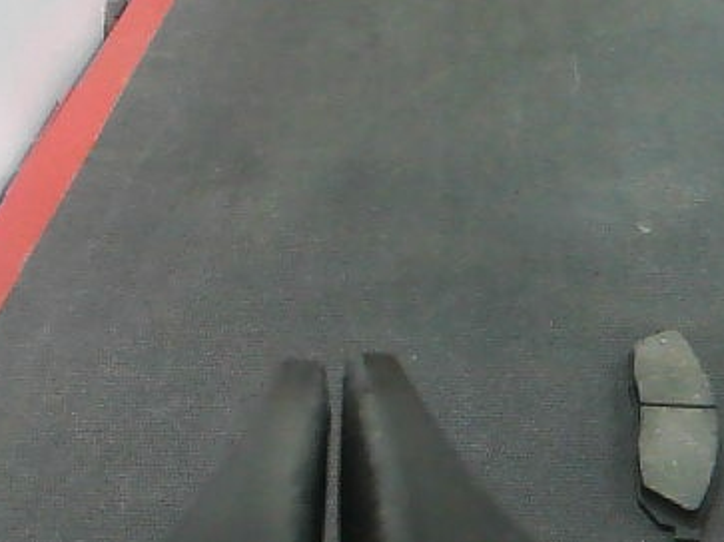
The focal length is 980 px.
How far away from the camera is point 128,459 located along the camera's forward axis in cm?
47.3

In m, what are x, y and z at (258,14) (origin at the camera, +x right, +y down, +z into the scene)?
(-0.088, -0.218, 0.822)

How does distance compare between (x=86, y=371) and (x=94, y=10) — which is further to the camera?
(x=94, y=10)

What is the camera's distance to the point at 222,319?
53.8cm

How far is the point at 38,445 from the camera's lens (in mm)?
484

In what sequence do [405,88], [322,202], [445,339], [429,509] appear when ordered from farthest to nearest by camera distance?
1. [405,88]
2. [322,202]
3. [445,339]
4. [429,509]

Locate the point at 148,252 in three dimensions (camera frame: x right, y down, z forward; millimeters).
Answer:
(-128, -11, 590)

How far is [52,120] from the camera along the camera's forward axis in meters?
0.739

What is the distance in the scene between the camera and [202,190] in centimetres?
63.2

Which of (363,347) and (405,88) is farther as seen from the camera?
(405,88)

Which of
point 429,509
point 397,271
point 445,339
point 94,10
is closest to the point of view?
point 429,509

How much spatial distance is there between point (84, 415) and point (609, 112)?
38.4 centimetres

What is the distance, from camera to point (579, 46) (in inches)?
28.61

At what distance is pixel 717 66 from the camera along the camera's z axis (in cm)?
68.6

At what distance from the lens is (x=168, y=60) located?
77.3cm

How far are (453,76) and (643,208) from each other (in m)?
0.199

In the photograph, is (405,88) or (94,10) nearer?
(405,88)

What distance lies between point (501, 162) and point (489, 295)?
125 millimetres

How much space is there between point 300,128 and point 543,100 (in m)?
0.168

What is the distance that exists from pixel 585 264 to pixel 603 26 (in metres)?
0.281

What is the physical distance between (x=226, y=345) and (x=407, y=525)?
443 mm

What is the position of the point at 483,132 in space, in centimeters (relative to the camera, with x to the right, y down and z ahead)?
(8.1, -9.2, 65.3)

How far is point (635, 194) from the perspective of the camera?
23.02 inches
